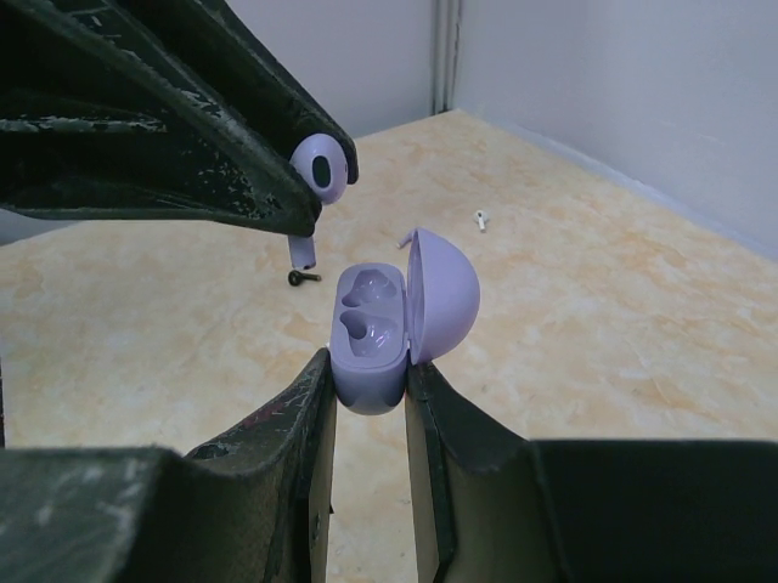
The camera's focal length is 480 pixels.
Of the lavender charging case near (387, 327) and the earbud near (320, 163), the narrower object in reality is the earbud.
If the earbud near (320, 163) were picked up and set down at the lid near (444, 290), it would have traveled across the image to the right.
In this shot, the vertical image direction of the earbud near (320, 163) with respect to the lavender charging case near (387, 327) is up.
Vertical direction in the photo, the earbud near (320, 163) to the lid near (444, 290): down.
